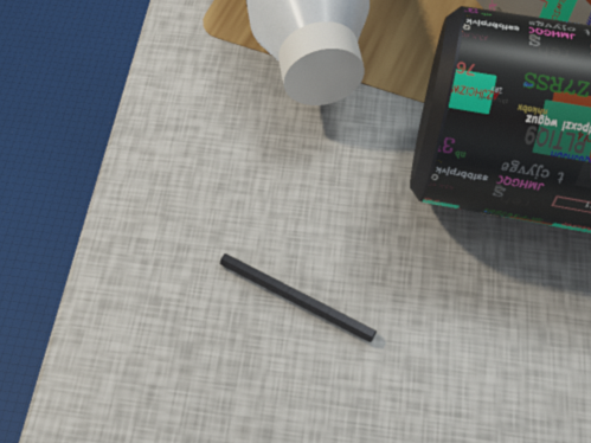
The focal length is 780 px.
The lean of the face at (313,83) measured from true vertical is 0°.
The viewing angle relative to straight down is 32°.
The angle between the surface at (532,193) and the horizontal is 82°.
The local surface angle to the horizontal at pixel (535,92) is 26°.
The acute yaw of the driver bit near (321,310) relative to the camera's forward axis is 63°.
